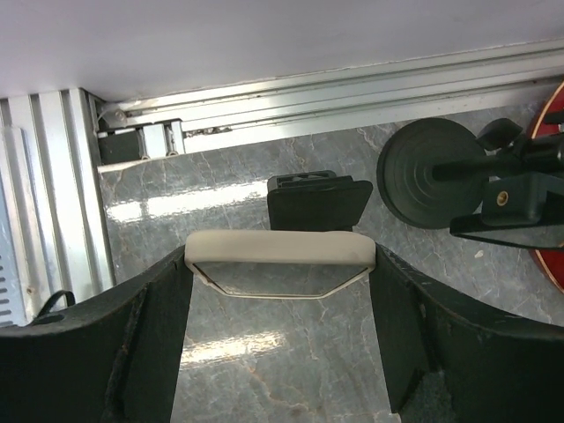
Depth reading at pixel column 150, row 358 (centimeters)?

9.6 cm.

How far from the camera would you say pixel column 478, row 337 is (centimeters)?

6.3 cm.

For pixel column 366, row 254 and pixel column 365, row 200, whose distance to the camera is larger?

Pixel column 365, row 200.

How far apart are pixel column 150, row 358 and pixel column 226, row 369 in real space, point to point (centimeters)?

28.4 cm.

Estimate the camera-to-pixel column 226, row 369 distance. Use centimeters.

35.3 cm.

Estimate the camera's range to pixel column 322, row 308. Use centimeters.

35.5 cm.

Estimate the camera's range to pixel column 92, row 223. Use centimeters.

34.5 cm.

